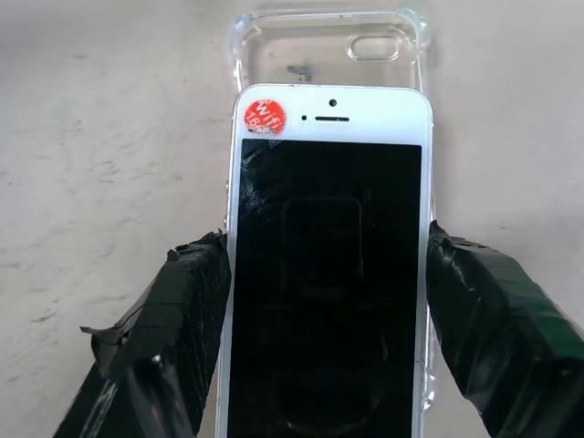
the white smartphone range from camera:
9.3 cm
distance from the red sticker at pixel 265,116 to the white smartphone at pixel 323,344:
6.2 cm
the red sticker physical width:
1.1 cm
